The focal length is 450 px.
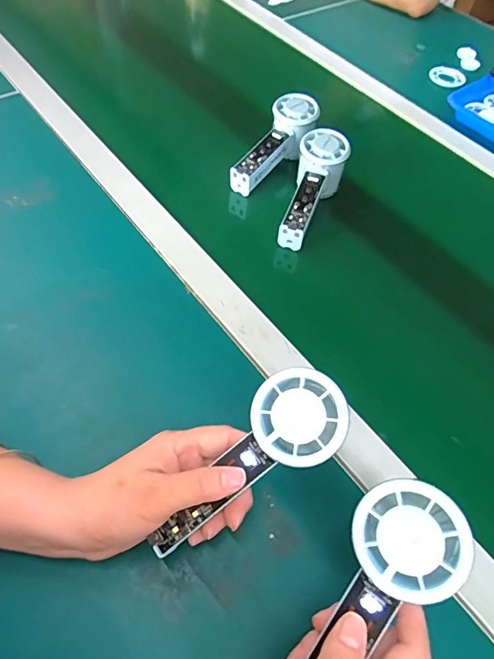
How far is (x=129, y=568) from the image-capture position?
0.314m

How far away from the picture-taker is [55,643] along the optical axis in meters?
0.295

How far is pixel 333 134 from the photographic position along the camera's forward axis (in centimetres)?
52.0

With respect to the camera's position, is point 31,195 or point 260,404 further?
point 31,195

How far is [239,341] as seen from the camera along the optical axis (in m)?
0.426

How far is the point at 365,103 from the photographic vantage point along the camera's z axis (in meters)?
0.939

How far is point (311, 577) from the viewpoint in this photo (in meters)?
0.312

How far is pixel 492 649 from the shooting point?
31.5 cm

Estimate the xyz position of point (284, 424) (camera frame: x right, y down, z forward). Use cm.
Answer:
(2.3, 5.7, 26.9)

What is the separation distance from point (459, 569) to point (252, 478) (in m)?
0.120

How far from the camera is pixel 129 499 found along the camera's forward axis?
26.3 centimetres

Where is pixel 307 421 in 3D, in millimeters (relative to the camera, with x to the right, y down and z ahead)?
(36, 55, 267)

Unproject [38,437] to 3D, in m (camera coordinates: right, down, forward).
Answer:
(-0.166, 0.085, 0.355)

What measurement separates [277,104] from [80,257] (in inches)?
12.09

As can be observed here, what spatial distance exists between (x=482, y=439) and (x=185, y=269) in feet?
3.129

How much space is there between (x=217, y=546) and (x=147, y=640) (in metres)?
0.071

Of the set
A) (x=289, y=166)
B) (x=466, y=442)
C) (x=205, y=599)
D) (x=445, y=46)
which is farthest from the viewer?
(x=466, y=442)

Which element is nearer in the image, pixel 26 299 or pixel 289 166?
pixel 26 299

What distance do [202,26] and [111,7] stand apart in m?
0.355

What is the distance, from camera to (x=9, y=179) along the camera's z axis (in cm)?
52.0

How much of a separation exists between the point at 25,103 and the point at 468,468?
1.177 m

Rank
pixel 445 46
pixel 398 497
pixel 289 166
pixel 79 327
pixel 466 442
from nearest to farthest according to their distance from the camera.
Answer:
pixel 398 497, pixel 79 327, pixel 289 166, pixel 445 46, pixel 466 442

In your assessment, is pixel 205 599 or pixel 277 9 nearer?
pixel 205 599
